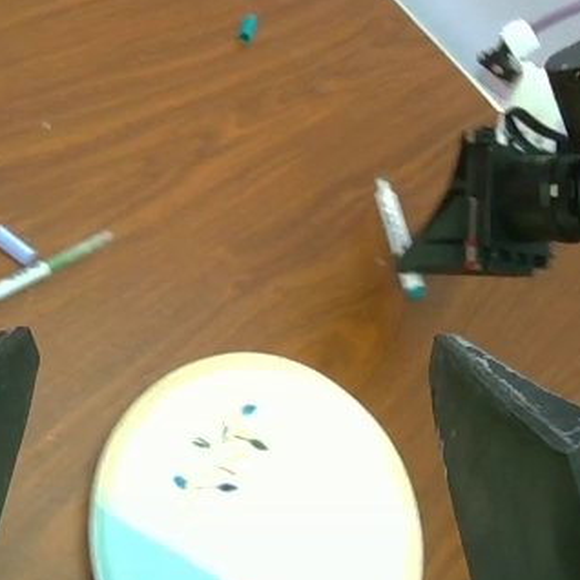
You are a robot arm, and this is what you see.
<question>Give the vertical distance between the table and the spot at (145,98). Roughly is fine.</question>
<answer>0 inches.</answer>
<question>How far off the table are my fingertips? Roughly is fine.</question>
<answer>12 inches.</answer>
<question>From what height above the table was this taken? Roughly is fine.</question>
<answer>17 inches.</answer>
